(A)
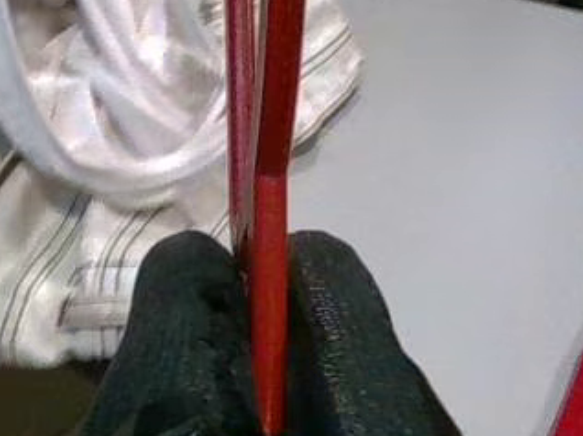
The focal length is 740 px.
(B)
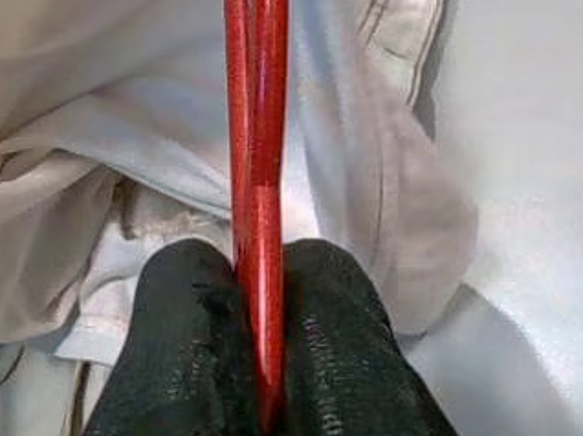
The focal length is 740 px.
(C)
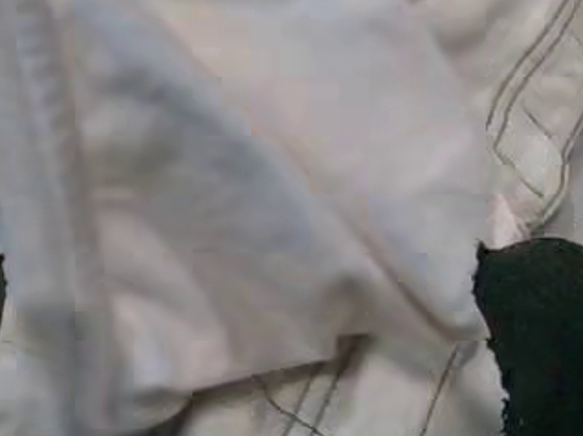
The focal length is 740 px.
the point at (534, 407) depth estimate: 9.2 centimeters
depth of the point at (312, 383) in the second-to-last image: 6.7 centimeters
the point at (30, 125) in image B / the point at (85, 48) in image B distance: 3.5 centimeters
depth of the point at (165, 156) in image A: 32.2 centimeters
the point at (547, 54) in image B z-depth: 36.6 centimeters
